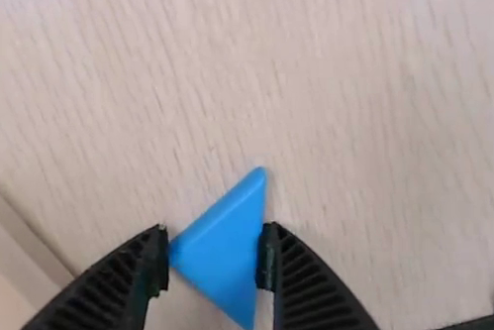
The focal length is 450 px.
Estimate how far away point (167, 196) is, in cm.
12.1
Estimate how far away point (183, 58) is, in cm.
11.0
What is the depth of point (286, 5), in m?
0.11
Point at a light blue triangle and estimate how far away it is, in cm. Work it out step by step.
Location: (215, 253)
Endpoints: (171, 242), (257, 249)
Span in pixels = √((257 − 171)² + (249 − 242)²) = 86 px
True span ≈ 2.4 cm
Depth = focal length × true span ÷ span in pixels = 450 × 2.4 ÷ 86 = 12.6 cm
